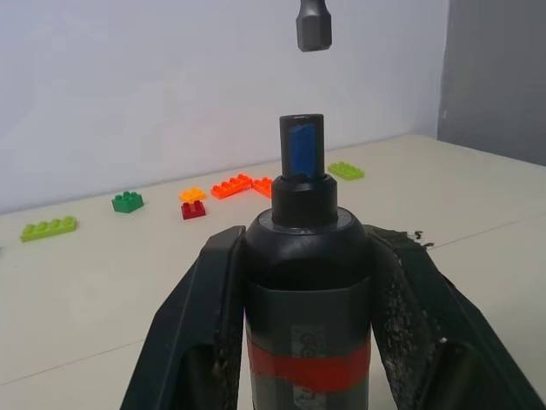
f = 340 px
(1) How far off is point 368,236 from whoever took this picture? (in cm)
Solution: 9 cm
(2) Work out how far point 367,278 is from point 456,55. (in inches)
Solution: 32 in
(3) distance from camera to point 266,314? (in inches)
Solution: 3 in
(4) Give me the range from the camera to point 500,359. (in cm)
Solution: 6 cm
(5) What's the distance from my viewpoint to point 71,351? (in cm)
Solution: 26 cm
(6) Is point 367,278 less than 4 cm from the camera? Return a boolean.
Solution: False
